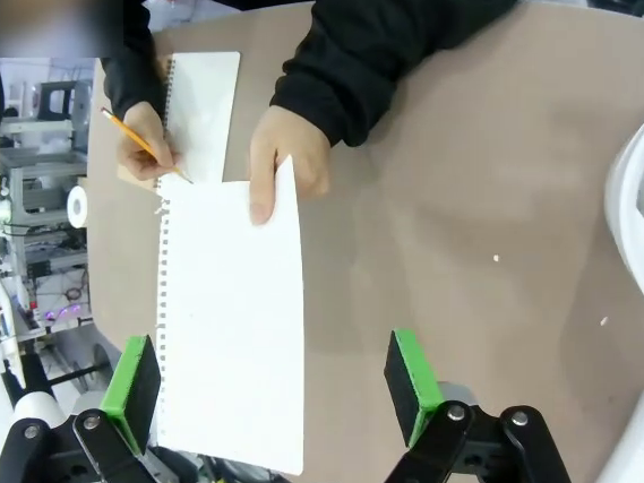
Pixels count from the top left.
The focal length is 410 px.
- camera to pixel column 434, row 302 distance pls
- approx. 35.4 cm
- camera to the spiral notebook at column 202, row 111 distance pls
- approx. 49.6 cm
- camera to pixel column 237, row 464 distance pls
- approx. 80.0 cm
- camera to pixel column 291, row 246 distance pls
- approx. 27.1 cm
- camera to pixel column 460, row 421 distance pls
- approx. 9.1 cm
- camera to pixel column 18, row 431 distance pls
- approx. 7.3 cm
